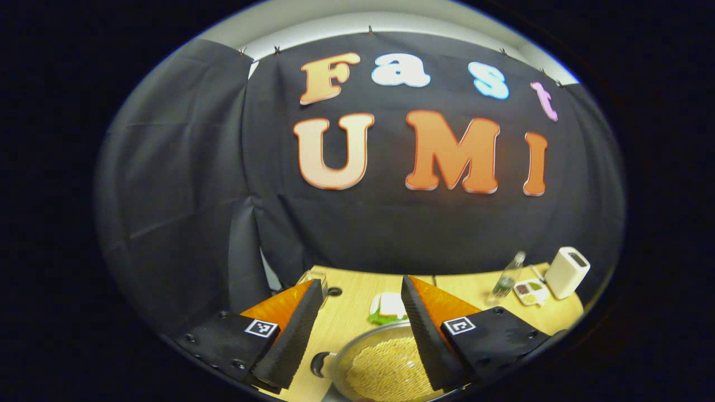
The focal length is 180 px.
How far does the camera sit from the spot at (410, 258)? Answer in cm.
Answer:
approximately 63.1 cm
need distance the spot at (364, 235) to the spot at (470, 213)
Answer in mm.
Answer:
approximately 384 mm
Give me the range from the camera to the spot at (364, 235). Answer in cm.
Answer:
approximately 64.0 cm
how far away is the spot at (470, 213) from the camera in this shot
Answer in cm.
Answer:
approximately 48.8 cm
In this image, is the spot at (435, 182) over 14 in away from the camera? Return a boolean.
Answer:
true
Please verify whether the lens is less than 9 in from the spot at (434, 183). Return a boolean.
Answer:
false
